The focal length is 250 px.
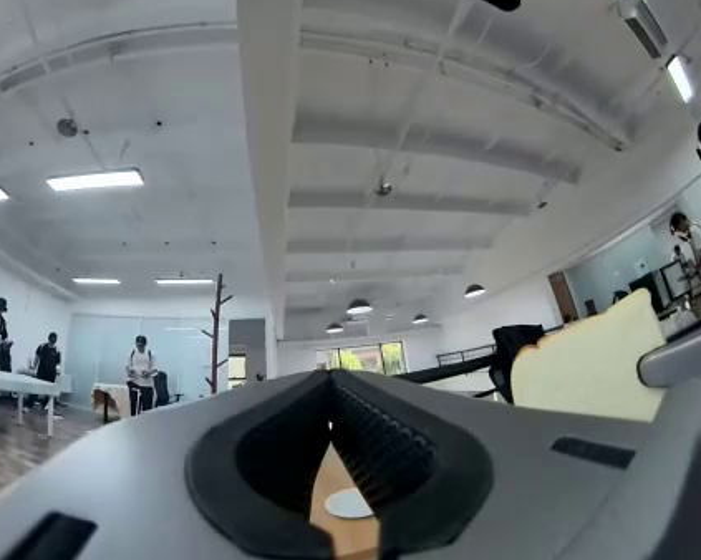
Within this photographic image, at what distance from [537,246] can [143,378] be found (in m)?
9.765

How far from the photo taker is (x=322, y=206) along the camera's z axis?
13.915 ft

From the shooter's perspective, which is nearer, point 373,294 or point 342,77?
point 342,77

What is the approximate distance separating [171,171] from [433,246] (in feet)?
19.274

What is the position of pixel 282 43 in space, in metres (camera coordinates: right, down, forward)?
(-0.242, -0.886, 0.681)

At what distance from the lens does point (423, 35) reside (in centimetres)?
160.3

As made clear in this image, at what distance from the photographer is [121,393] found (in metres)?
3.716

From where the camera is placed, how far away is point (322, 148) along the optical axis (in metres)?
3.196

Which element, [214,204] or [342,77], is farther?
[214,204]

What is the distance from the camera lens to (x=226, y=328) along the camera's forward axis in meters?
5.958

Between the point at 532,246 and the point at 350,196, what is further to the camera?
the point at 532,246

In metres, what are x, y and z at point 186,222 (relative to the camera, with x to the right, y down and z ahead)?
(-3.120, -1.046, 4.103)

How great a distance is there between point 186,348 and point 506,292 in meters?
8.615

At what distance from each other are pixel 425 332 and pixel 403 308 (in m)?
1.012

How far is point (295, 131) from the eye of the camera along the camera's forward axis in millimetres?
2679

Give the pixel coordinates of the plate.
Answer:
(350, 506)

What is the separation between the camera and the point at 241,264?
603.5cm

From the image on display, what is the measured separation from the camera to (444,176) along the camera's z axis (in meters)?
4.125
